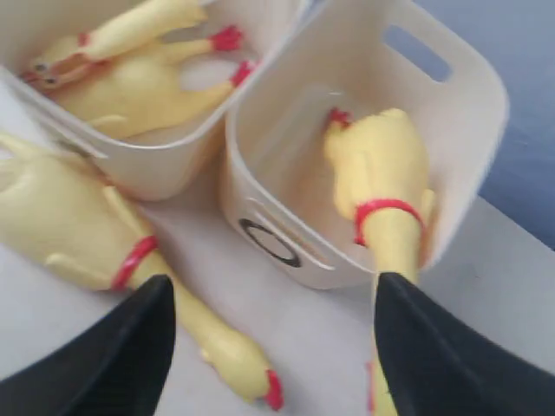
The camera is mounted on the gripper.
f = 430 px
[request] how far is the small chicken at pixel (132, 95) off the gripper line vertically in the hand cam
Use cm.
[reply] Up 1.9 cm
[request] The small chicken at pixel (132, 95) sideways from the fingers: how far in cm?
[reply] Left 12.0 cm
